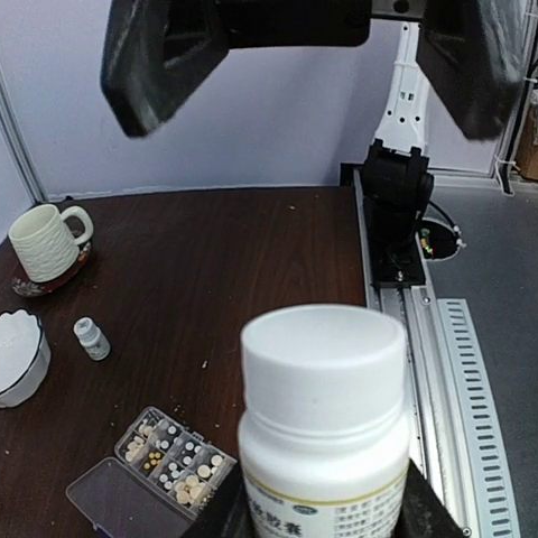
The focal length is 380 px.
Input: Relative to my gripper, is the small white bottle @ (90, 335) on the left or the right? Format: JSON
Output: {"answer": "left"}
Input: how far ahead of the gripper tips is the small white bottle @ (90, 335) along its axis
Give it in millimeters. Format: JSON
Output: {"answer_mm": 248}
